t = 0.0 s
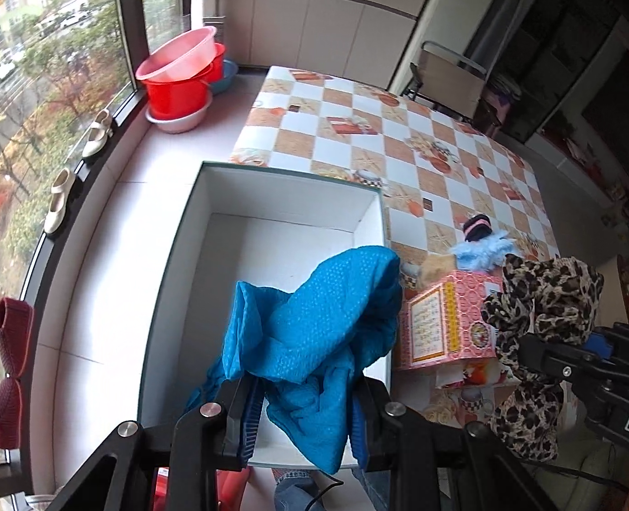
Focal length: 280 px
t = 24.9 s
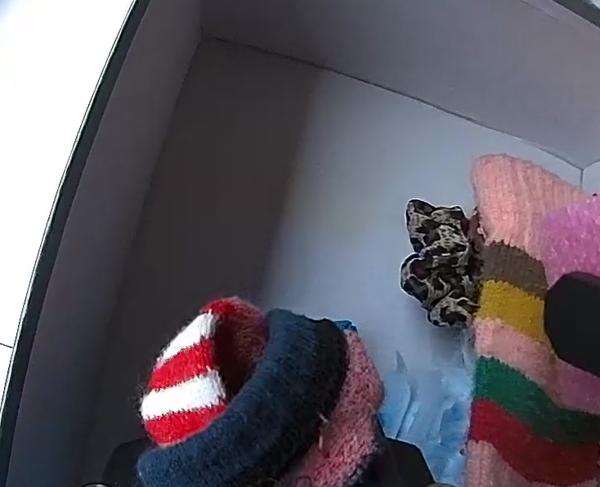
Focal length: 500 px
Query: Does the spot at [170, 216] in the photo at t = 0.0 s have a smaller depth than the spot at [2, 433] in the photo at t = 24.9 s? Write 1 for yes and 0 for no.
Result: 0
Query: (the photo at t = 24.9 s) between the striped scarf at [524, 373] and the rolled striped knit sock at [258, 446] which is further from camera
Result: the striped scarf
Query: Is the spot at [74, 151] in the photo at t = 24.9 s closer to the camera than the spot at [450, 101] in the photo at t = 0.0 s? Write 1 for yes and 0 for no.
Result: 1
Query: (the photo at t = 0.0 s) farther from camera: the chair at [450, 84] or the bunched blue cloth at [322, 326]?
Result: the chair
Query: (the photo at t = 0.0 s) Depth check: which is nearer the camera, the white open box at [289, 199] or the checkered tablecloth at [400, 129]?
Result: the white open box
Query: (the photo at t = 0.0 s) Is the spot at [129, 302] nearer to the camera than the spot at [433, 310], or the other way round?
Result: the spot at [433, 310]
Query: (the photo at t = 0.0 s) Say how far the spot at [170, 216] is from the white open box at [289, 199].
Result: 81.0 cm
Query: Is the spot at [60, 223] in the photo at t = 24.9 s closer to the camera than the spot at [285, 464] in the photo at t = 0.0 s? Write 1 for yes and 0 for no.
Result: 1
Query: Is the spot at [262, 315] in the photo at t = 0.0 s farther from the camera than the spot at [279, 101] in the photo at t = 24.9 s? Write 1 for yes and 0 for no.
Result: 0
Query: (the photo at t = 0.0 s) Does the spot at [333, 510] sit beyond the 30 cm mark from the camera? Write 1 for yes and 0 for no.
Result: 1
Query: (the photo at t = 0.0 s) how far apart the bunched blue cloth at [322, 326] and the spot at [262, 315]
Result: 2.1 cm
